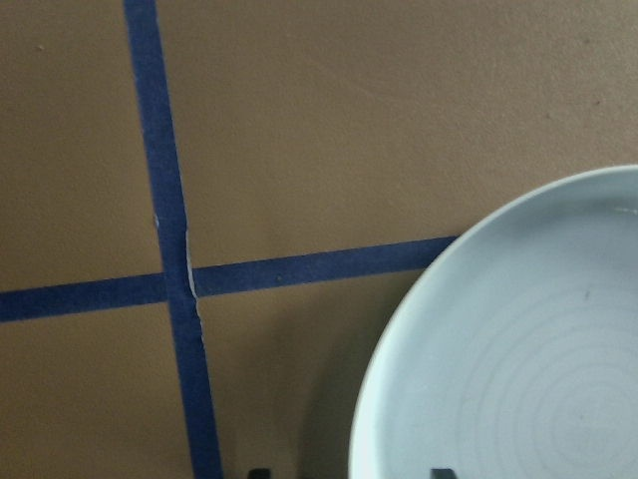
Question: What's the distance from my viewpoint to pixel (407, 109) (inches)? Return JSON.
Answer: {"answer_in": 6.6}

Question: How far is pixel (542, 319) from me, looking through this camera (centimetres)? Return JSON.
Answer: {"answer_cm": 18.2}

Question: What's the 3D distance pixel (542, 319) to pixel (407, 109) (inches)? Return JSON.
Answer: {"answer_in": 3.8}

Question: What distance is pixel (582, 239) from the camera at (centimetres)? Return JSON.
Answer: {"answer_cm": 17.8}

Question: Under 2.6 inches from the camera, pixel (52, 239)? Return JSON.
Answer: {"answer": false}

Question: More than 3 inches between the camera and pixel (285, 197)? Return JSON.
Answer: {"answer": true}

